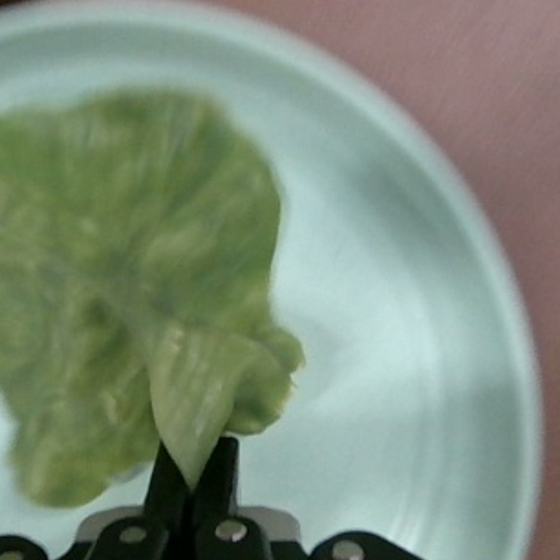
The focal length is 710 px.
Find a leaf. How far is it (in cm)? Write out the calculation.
Position in the image: (97, 246)
Opposite edges: (80, 104), (138, 464)
Span in the image = sqrt((138 - 80)^2 + (464 - 104)^2) = 365 px
True span ≈ 8.8 cm
Depth = focal length * true span / span in the image = 710 * 8.8 / 365 = 17.1 cm
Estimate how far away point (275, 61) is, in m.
0.17
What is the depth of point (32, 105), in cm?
17.7
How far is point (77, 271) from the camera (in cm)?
17.0
